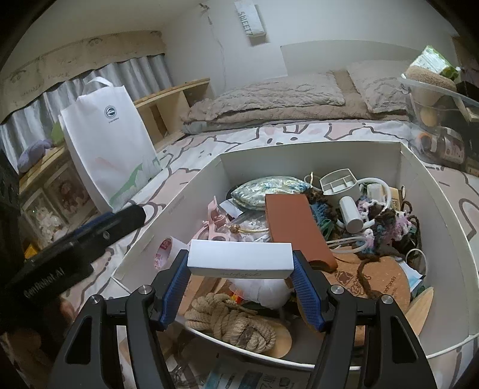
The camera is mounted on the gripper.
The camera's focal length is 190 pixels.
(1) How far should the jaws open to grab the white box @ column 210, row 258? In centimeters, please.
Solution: Looks like 2.3 cm.
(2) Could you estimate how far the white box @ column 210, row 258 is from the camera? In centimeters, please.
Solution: The depth is 10.4 cm.
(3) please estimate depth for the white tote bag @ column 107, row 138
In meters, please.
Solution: Around 0.405 m.
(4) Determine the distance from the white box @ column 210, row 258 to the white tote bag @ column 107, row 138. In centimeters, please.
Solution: ~52.8 cm
